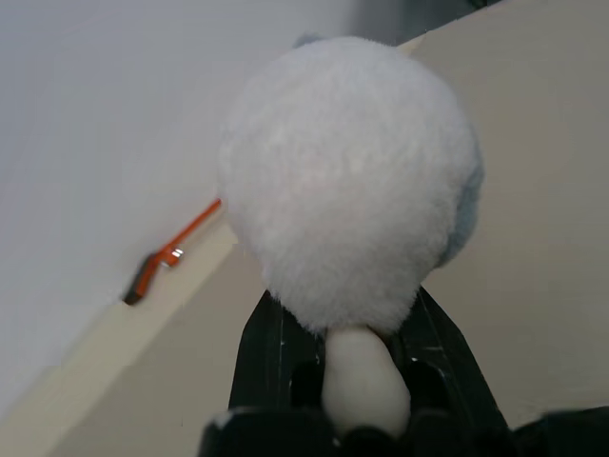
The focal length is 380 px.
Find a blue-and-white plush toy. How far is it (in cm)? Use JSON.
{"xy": [349, 162], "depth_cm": 6.2}
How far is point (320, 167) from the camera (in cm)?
6.2
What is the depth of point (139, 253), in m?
0.542
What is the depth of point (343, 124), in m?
0.064
